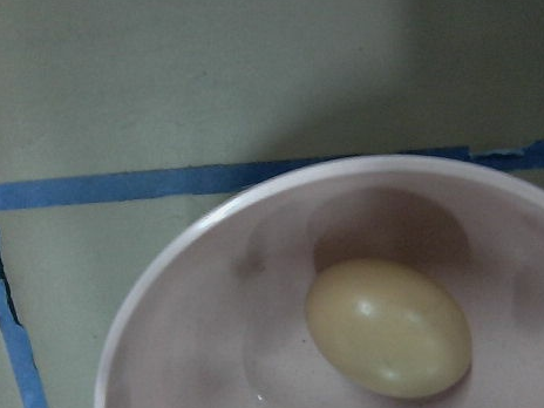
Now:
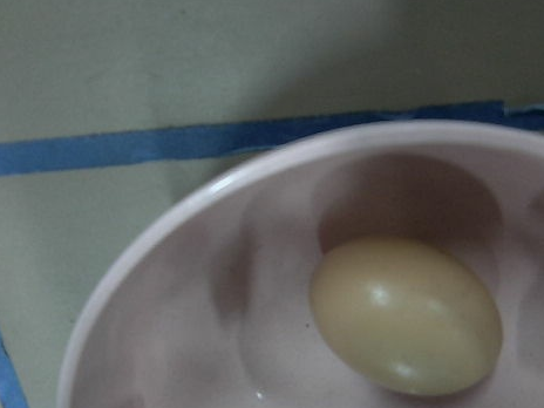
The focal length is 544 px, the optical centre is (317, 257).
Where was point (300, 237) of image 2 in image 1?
[298, 260]
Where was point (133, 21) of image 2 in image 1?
[162, 81]
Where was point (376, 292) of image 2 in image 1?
[363, 304]
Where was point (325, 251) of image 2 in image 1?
[319, 271]
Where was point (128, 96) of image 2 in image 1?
[155, 141]
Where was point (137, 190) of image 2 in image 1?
[160, 220]
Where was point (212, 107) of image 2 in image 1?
[226, 150]
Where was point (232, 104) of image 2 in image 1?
[242, 148]
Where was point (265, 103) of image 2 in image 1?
[270, 147]
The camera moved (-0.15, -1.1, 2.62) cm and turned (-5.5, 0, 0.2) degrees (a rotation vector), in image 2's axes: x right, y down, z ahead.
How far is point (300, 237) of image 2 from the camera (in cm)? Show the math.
Match in image 1: (298, 260)
Lens distortion: small
Without the rotation = (298, 260) rotated by (5.5, 0, -0.2) degrees = (298, 208)
Disparity in y = 208 - 237 = -29 px
Pixels from centre = 208 - 257 = -49 px
Depth = (focal length × move down - pixels from centre × move ahead) / disparity = (544 × (-1.1) - (-49) × 2.62) / (-29) = (-598.4 - (-128.38)) / (-29) = -470.02 / (-29) = 16.2 cm
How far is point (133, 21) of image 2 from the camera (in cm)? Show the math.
Match in image 1: (162, 81)
Lens distortion: small
Without the rotation = (162, 81) rotated by (5.5, 0, -0.2) degrees = (156, 22)
Disparity in x = 156 - 133 = 23 px
Pixels from centre = 156 - 317 = -161 px
Depth = (focal length × move right - pixels from centre × move ahead) / disparity = (544 × (-0.15) - (-161) × 2.62) / 23 = (-81.6 - (-421.82)) / 23 = 340.22 / 23 = 14.8 cm
